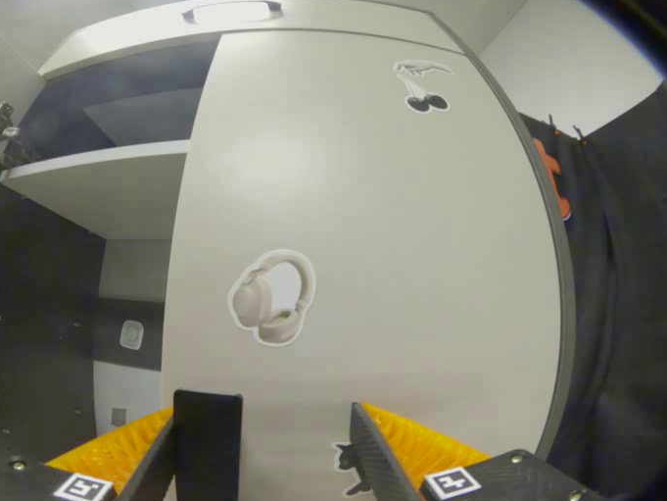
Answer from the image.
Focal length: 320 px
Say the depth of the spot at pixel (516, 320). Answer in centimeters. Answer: 17.2 centimeters.
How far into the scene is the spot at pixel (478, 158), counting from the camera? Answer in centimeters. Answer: 20.6 centimeters.
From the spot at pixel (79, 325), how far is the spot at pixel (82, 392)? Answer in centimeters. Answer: 13.1 centimeters.
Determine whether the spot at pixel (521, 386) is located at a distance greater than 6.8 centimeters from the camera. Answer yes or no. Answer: Yes.
